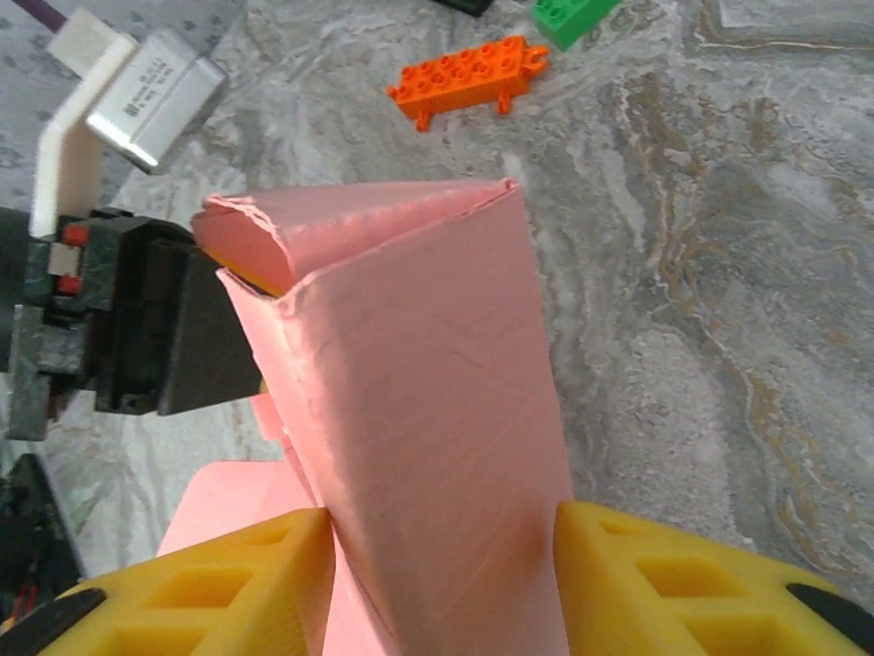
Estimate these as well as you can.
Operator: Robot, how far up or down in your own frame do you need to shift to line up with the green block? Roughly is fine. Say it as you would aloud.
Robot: up: eleven centimetres
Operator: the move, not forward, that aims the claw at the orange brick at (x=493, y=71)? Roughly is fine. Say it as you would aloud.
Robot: right: four centimetres, up: eight centimetres
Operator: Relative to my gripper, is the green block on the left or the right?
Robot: right
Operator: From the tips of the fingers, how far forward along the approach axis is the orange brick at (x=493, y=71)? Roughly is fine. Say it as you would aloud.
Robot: thirty-two centimetres
